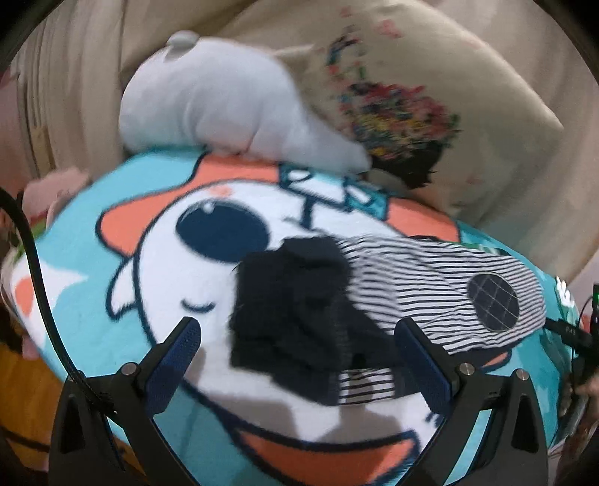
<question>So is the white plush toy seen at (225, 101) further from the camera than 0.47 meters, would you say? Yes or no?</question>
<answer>no</answer>
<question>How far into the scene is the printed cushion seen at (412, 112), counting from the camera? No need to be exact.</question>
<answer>0.21 meters</answer>
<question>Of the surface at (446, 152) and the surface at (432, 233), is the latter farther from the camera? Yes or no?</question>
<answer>yes</answer>
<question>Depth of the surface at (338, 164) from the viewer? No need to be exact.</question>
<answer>0.32 meters</answer>
